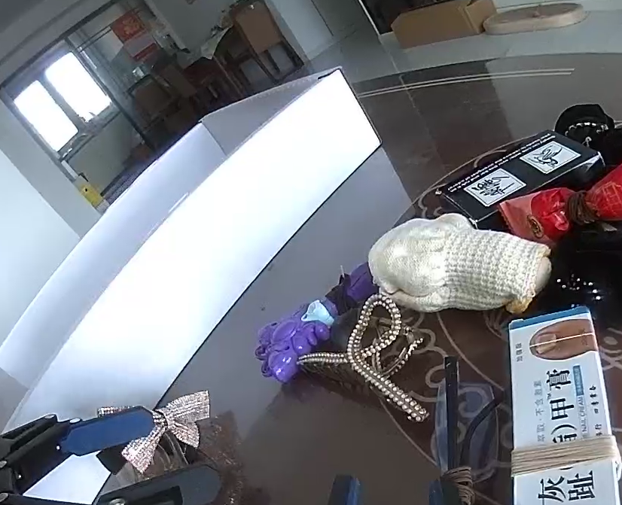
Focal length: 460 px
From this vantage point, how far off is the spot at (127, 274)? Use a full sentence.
Along the camera's viewing axis, the spot at (127, 274) is 0.352 metres out.

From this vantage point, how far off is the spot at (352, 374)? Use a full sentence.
Along the camera's viewing axis, the spot at (352, 374) is 0.258 metres out.

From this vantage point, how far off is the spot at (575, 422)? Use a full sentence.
Along the camera's viewing axis, the spot at (575, 422) is 0.150 metres out.

